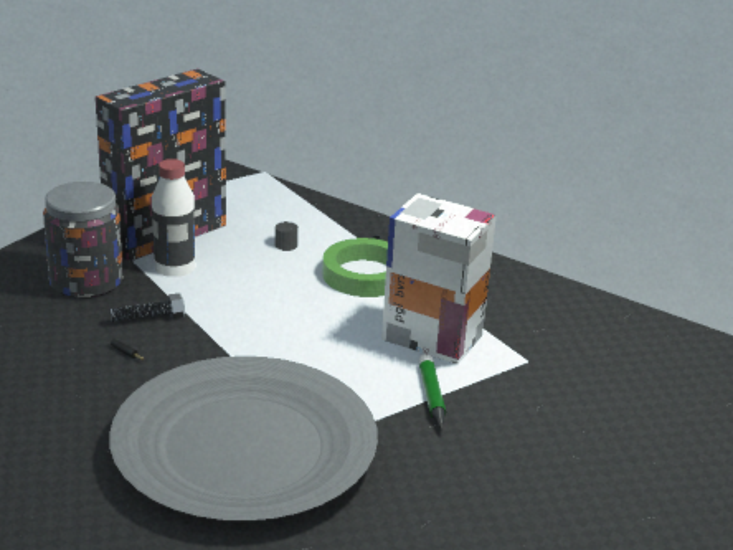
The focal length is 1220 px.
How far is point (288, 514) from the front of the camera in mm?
1102

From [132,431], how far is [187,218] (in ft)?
1.137

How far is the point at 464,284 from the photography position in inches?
51.68

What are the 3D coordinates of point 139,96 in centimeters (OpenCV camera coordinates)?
(-27.4, -21.5, 146.0)

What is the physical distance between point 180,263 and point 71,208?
162 mm

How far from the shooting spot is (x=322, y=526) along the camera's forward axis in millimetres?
1124

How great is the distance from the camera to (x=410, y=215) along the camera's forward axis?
1326 mm

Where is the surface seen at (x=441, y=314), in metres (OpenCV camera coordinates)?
(0.082, 0.044, 1.344)

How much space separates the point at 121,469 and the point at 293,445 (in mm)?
175

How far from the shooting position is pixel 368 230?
5.355ft

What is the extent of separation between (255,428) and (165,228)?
1.107 feet

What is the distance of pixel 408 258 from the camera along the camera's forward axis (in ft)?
4.372

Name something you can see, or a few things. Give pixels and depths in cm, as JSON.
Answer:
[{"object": "box", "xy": [436, 276], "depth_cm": 132.5}, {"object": "marker", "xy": [431, 388], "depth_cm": 129.3}, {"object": "bottle", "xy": [174, 222], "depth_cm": 146.1}]

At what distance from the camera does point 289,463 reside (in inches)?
46.93

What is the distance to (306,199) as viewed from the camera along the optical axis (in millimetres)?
1704
